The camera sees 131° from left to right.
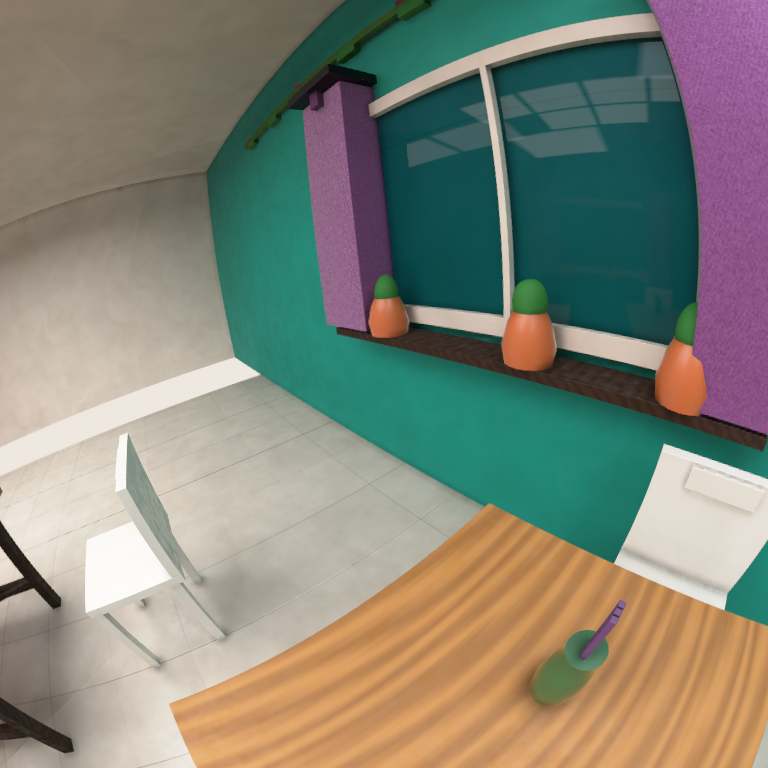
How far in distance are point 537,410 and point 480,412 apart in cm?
31.4

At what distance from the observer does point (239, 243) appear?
351.0 cm

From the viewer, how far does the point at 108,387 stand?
394.0cm

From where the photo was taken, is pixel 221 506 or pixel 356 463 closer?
pixel 221 506

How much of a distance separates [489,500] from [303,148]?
8.532ft

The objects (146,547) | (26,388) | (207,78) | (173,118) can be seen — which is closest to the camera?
(146,547)

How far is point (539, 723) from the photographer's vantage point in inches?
11.60

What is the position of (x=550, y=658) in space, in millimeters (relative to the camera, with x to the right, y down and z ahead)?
(245, 403, 333)

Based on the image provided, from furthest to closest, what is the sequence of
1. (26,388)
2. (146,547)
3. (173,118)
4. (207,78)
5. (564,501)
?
(26,388) > (173,118) > (207,78) > (564,501) > (146,547)

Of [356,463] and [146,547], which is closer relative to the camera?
[146,547]

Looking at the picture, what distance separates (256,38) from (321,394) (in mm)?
3000

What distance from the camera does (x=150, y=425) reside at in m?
3.082

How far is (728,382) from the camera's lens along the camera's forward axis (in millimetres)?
528

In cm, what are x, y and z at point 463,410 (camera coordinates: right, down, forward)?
(39.7, 13.2, 163.9)

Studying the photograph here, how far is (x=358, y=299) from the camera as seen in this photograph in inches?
64.98

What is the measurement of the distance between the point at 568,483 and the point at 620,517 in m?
0.288

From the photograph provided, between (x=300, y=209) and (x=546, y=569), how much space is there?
2557mm

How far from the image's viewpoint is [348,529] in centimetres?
168.0

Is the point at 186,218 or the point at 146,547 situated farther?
the point at 186,218

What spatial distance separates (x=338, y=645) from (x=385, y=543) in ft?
3.666

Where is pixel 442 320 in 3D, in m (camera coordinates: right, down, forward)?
(0.266, -0.289, 1.493)

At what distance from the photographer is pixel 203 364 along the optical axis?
493.5 centimetres

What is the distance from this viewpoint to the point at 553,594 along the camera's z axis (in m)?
0.535
